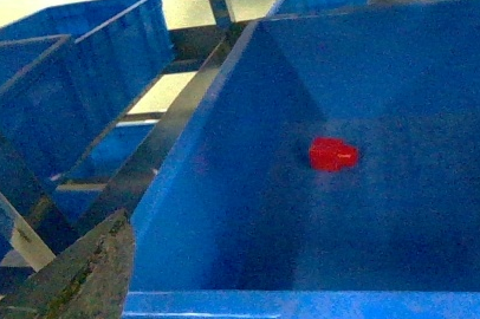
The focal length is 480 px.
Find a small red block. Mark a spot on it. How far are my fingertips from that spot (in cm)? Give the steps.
Where the fingertips would meet: at (328, 230), depth ≈ 10.1 cm
Small red block: at (333, 154), depth ≈ 62.0 cm
Ahead = object depth − fingertip depth = 62.0 − 10.1 = 51.9 cm
Right of the fingertips ≈ 5.3 cm
Down from the fingertips ≈ 1.7 cm
Straight-line distance = √(ahead² + right² + down²) = √(51.9² + 5.3² + 1.7²) = 52.2 cm
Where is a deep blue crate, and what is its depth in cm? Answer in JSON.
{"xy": [374, 313], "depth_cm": 22.8}
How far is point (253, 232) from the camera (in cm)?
55.4
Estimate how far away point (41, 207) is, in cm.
45.3
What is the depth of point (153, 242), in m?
0.323
